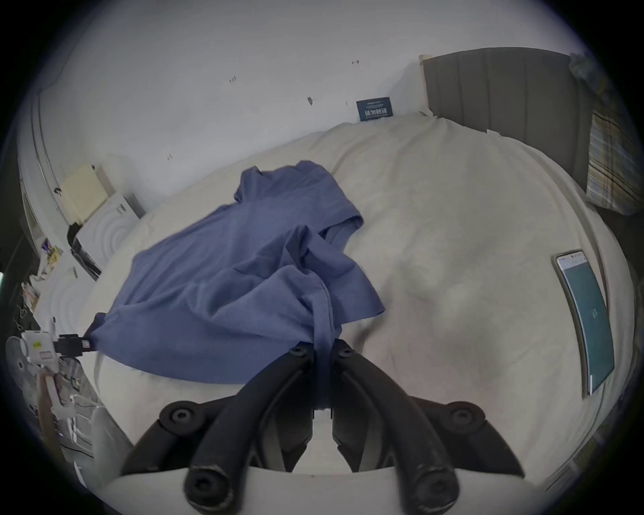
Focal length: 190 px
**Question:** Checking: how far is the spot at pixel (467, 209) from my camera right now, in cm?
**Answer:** 18.5

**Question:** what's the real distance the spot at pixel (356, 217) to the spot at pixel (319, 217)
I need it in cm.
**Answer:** 4.8

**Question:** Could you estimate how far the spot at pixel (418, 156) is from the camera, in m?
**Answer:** 0.299

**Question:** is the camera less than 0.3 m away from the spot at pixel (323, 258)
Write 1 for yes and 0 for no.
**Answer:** 1

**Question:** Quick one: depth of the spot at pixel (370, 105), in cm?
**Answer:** 74.9

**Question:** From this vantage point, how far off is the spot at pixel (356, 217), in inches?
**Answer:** 9.0

